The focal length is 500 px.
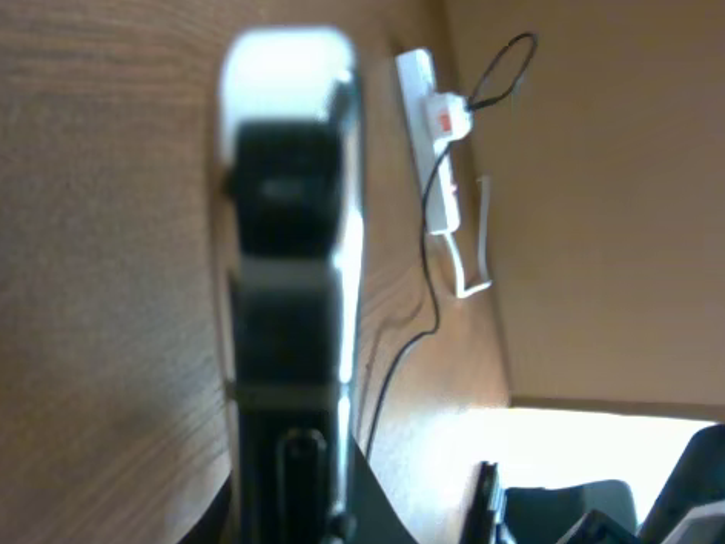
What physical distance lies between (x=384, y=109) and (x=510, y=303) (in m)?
0.541

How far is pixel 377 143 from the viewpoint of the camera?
1.533ft

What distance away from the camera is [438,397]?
551 mm

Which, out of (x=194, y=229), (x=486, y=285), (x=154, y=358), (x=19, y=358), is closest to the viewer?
(x=19, y=358)

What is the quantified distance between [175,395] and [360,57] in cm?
36.0

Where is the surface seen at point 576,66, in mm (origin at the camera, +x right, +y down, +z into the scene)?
(326, -315, 800)

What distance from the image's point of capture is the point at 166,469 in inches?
7.51

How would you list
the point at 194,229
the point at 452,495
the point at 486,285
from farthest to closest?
1. the point at 486,285
2. the point at 452,495
3. the point at 194,229

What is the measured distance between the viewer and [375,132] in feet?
1.531

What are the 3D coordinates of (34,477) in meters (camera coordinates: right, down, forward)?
(-0.101, 0.063, 0.143)

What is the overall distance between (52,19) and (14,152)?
0.183ft

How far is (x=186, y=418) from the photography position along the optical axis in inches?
8.06

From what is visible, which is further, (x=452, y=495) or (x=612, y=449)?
(x=612, y=449)

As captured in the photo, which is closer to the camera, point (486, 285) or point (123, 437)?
point (123, 437)

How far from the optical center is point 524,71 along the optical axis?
32.56 inches

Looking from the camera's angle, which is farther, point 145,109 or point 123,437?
point 145,109

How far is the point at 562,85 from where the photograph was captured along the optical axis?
813mm

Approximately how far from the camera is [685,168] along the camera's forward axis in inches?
30.63

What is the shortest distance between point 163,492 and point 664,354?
2.874ft

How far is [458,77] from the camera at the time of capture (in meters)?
0.866

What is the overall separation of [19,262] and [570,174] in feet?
2.742

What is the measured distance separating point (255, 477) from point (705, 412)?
3.240 ft

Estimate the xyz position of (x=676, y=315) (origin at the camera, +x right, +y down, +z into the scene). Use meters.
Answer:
(0.492, 0.069, 0.834)
